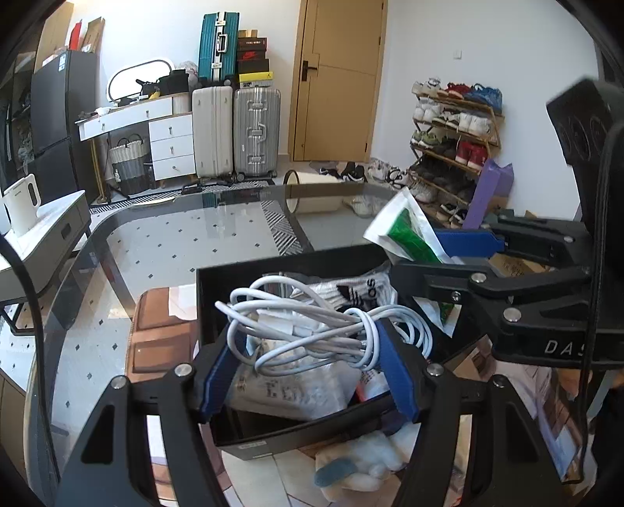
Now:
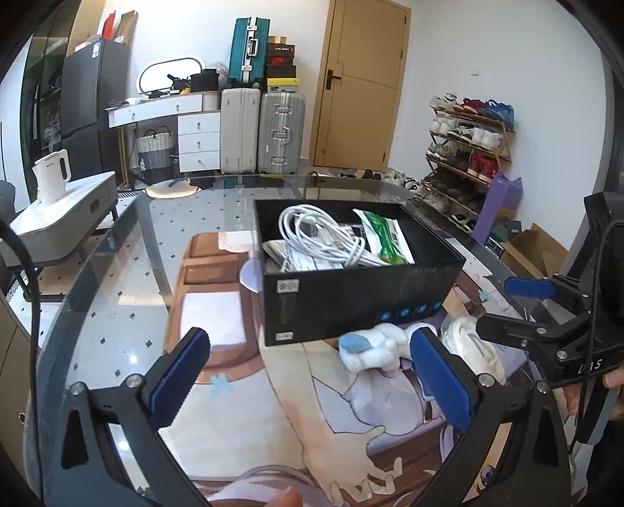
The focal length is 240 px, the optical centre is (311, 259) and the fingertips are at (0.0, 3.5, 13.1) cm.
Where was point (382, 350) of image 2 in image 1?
[369, 478]
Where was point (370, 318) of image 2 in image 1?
[355, 424]
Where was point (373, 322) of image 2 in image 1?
[359, 430]
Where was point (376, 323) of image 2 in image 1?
[363, 433]
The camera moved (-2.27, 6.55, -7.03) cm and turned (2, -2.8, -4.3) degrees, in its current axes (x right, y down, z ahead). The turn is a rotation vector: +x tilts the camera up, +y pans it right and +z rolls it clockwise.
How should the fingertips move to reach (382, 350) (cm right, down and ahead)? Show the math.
In image 1: (369, 478)
Lens distortion: too large to triangulate
Depth ~ 15.3 cm
Right of the camera ~ 5.0 cm
Down from the camera ~ 6.3 cm
From the fingertips = (right, down, depth) - fingertips = (5.0, 6.3, 15.3) - (0.0, 3.5, 13.1) = (5.0, 2.8, 2.2) cm
Would closing now pinch that exact spot? no
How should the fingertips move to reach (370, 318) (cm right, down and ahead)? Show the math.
In image 1: (355, 424)
Lens distortion: too large to triangulate
Depth ~ 19.2 cm
Right of the camera ~ 4.9 cm
Down from the camera ~ 4.9 cm
From the fingertips = (right, down, depth) - fingertips = (4.9, 4.9, 19.2) - (0.0, 3.5, 13.1) = (4.9, 1.4, 6.1) cm
Would closing now pinch that exact spot? no
